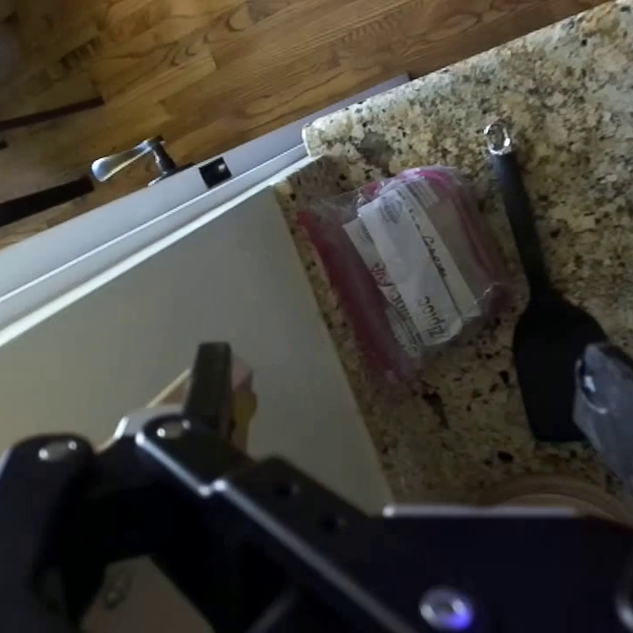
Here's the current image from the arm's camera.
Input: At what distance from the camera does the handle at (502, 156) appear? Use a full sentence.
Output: The handle at (502, 156) has a depth from the camera of 60.5 centimetres.
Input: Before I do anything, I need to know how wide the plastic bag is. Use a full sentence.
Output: The plastic bag measures 15.8 centimetres across.
